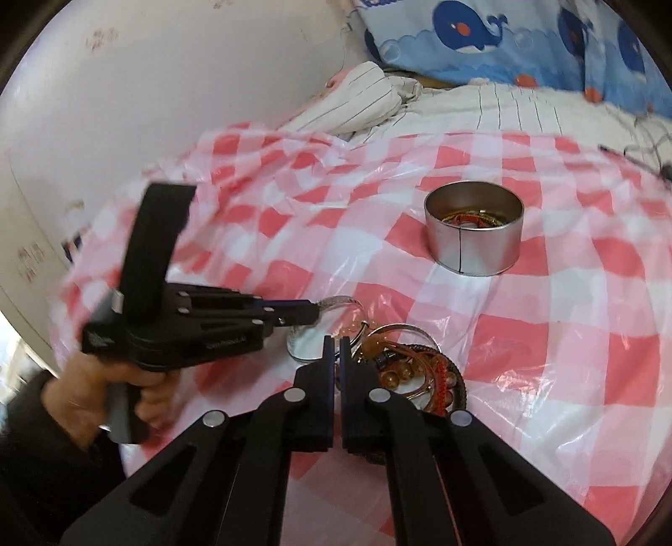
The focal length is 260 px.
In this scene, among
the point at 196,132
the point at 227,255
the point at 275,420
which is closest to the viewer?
the point at 275,420

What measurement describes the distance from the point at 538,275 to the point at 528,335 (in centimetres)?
6.6

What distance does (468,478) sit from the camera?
0.150 feet

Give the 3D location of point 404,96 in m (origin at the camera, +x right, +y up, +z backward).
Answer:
(0.233, 0.646, -0.710)

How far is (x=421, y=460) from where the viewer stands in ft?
0.172

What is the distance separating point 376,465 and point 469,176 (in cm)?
34.7

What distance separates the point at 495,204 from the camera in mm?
224

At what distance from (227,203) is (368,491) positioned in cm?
48.8

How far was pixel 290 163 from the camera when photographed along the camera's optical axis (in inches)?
20.40

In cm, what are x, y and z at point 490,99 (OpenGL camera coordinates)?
(44.1, 52.5, -50.8)

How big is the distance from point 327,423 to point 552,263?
221mm

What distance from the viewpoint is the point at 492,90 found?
20.98 inches

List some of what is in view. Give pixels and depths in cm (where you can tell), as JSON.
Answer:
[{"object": "white wall", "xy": [126, 105]}, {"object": "round metal tin", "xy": [474, 248], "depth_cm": 19.1}]

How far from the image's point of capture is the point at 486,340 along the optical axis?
0.155m

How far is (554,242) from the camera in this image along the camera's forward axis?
180 millimetres

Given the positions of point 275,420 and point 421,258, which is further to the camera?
point 421,258

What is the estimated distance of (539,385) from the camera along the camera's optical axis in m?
0.115

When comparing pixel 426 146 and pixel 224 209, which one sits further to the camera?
pixel 224 209
